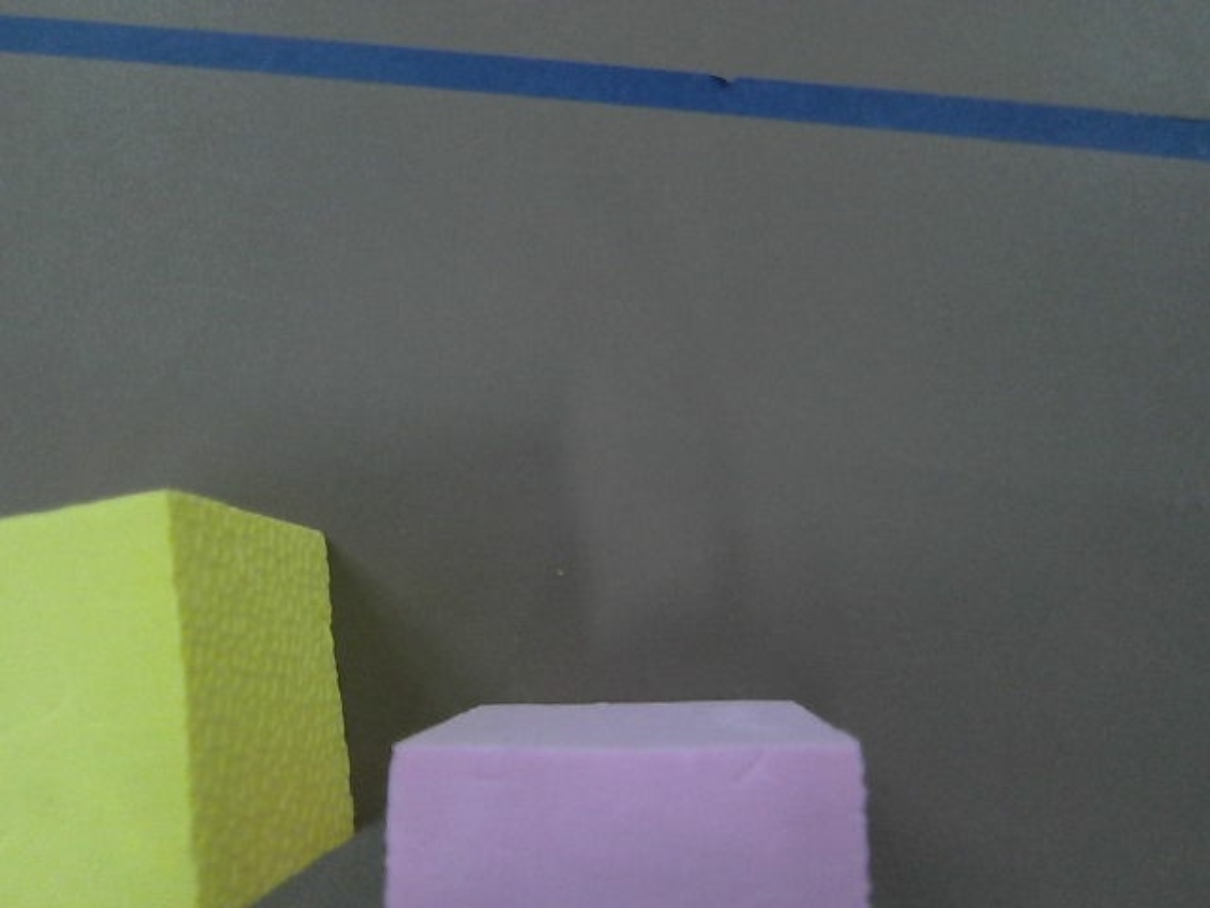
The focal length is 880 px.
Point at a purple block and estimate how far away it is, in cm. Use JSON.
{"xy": [602, 804], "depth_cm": 11.6}
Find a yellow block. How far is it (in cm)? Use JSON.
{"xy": [174, 757], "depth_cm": 12.0}
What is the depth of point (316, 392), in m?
0.191
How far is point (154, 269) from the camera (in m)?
0.199
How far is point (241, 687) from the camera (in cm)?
13.8
